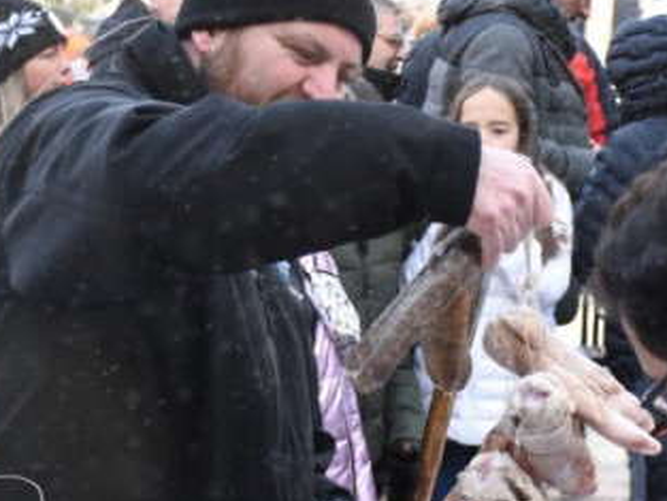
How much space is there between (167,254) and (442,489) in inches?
148

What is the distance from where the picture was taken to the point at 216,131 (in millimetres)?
2331

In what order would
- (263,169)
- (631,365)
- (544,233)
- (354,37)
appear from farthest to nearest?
(631,365), (544,233), (354,37), (263,169)

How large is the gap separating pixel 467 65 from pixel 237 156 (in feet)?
16.1

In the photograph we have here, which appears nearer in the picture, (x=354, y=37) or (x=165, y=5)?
(x=354, y=37)

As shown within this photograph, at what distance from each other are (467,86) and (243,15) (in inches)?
144

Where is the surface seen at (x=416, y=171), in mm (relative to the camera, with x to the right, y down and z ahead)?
(101, -96, 2325)

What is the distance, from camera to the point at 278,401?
9.07 feet

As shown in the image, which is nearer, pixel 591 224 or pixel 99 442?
pixel 99 442

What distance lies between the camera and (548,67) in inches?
289

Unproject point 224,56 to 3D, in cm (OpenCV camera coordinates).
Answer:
(-16, -28, 276)

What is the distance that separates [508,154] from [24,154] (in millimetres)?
647

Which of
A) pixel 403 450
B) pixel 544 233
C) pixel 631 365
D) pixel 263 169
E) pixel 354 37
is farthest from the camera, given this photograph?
pixel 631 365

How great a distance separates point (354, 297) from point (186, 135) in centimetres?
380

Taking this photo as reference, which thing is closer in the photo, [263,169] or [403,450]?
[263,169]

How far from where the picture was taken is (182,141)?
91.9 inches

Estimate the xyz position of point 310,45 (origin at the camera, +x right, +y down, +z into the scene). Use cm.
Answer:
(-3, -29, 273)

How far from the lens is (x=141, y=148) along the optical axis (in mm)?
2345

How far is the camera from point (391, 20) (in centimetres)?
1032

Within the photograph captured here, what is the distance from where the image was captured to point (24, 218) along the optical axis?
8.16 ft

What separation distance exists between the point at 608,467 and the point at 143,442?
6338mm

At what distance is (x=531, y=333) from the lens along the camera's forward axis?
125 inches

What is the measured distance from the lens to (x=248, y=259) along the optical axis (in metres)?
2.36
